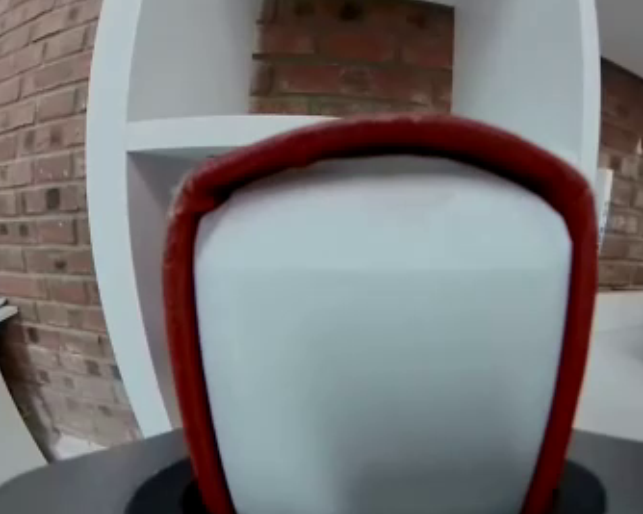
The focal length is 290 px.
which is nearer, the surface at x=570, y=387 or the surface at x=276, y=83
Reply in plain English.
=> The surface at x=570, y=387 is closest.
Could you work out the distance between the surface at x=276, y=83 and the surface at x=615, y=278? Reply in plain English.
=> My estimate is 30.8 inches.
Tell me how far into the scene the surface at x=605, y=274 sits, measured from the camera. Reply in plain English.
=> The surface at x=605, y=274 sits about 17.7 inches away.
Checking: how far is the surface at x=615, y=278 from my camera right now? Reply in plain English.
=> About 17.7 inches from the camera.
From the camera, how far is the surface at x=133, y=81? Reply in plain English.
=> Its depth is about 5.4 inches.
